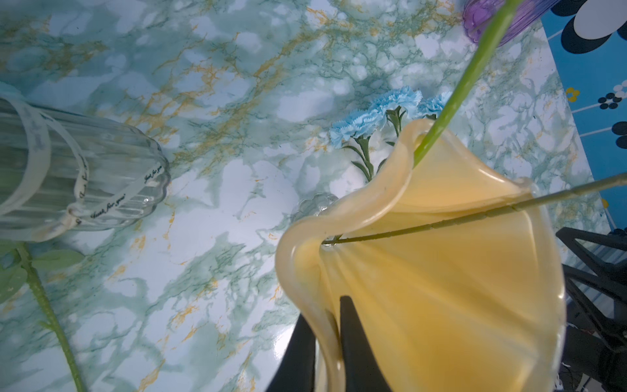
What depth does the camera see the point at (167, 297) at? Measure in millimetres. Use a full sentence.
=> Looking through the camera, the point at (167, 297) is about 254 millimetres away.
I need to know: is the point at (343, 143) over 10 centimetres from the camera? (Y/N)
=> Y.
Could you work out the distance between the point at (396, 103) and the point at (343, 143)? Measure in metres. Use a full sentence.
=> The distance separating the point at (396, 103) and the point at (343, 143) is roughly 0.087 metres.
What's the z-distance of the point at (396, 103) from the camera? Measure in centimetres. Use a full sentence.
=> The point at (396, 103) appears at a camera distance of 29.7 centimetres.
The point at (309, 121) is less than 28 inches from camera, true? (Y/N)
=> Y.
